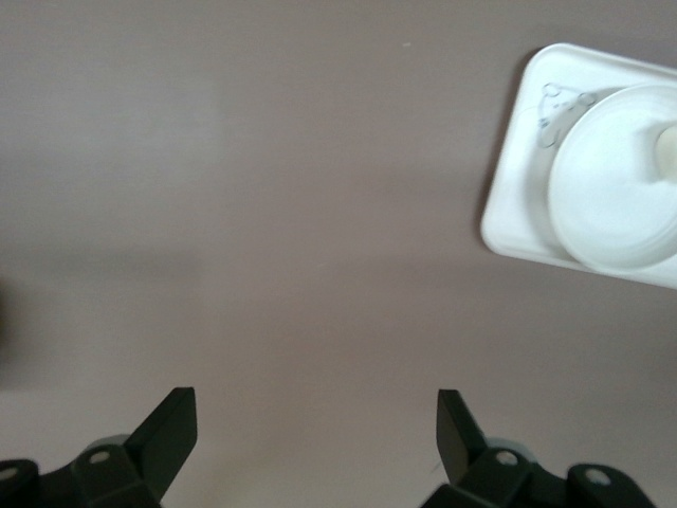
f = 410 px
Depth to the plate located at (603, 191), please. Tell me briefly. (Use 'null' if it's out of view.)
Around 45.8cm.

